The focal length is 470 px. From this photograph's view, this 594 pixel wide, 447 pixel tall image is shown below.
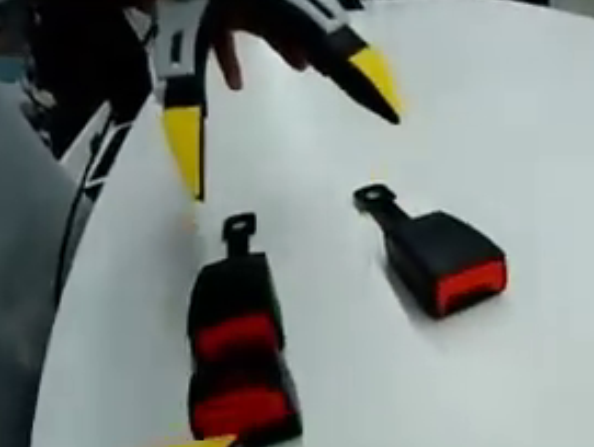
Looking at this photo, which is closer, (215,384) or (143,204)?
(215,384)

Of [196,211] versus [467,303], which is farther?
[196,211]

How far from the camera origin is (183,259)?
1.114 ft

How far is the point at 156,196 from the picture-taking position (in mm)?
446

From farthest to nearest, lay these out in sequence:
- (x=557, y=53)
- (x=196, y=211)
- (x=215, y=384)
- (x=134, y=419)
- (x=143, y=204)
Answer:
(x=557, y=53) > (x=143, y=204) > (x=196, y=211) > (x=134, y=419) > (x=215, y=384)

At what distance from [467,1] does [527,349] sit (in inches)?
60.89

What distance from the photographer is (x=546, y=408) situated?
6.80 inches

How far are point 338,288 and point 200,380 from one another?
0.11m

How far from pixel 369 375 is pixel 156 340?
0.444 feet

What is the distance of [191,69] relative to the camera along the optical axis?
243 millimetres

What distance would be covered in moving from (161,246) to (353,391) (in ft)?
0.70

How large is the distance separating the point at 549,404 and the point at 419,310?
0.298ft

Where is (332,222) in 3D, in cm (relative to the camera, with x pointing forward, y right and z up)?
(34.1, 2.6, 0.1)

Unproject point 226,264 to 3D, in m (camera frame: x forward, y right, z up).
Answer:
(0.277, -0.043, -0.024)

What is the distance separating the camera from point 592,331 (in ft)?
0.66

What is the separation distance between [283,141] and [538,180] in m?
0.27

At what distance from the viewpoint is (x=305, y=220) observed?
0.35 meters

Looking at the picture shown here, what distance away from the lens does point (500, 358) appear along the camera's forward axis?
0.20 metres

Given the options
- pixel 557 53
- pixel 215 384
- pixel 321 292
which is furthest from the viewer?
pixel 557 53

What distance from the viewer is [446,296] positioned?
22.6 centimetres

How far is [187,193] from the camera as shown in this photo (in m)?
0.43

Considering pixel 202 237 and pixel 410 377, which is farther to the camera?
pixel 202 237

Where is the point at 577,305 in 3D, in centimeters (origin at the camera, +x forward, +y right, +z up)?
(21.7, 15.2, -4.6)
